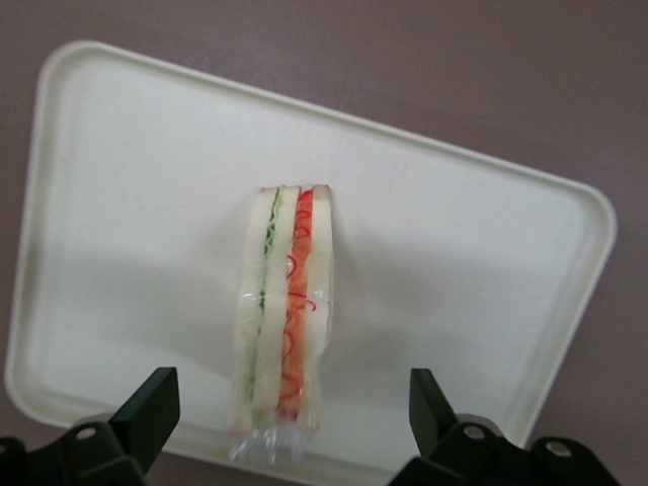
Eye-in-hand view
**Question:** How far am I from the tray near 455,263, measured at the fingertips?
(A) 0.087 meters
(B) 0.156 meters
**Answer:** B

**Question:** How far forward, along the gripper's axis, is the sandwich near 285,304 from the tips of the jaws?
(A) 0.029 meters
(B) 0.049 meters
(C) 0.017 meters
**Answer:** B

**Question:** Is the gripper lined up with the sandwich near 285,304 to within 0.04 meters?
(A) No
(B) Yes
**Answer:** B

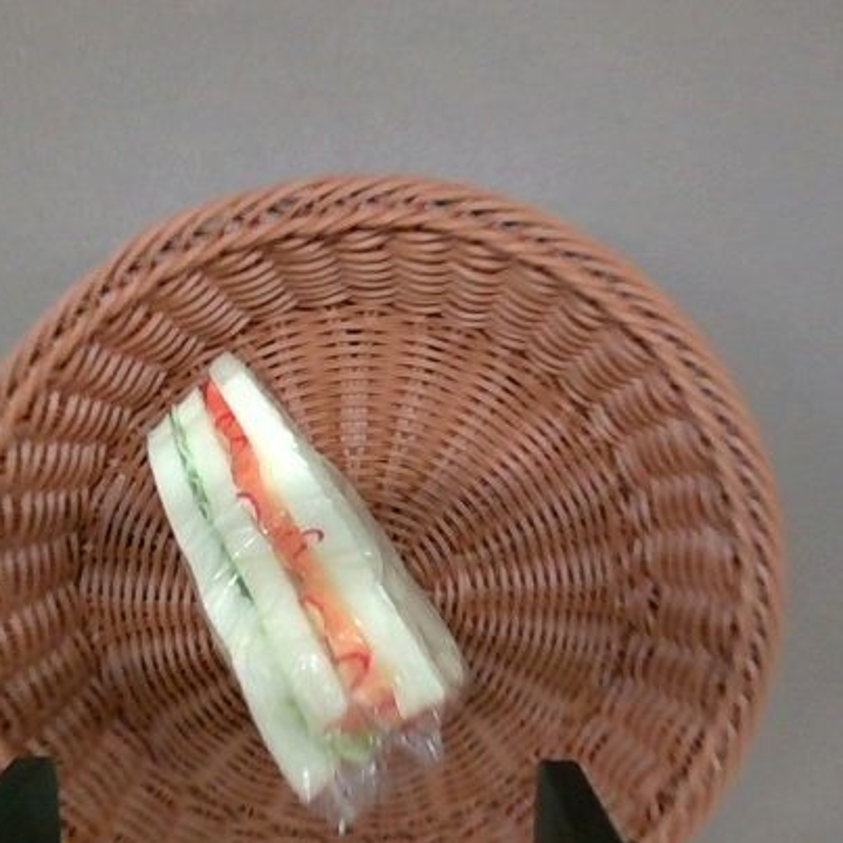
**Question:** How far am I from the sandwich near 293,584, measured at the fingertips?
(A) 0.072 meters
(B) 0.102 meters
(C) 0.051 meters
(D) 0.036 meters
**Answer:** A

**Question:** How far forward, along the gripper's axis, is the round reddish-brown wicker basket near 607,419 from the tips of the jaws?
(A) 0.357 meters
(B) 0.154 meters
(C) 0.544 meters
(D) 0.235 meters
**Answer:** B

